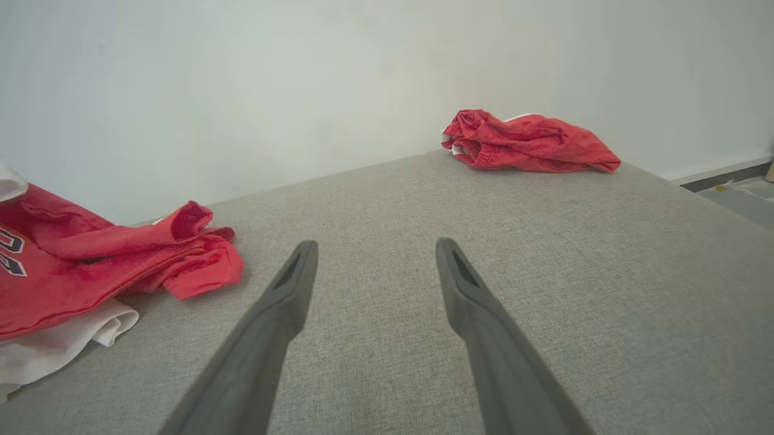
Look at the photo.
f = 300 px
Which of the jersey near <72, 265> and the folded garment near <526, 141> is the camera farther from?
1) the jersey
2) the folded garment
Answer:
2
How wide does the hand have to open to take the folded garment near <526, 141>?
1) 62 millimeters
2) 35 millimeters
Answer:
1
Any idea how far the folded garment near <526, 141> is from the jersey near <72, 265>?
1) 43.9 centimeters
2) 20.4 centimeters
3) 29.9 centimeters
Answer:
1
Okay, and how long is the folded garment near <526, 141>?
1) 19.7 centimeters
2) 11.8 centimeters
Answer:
1
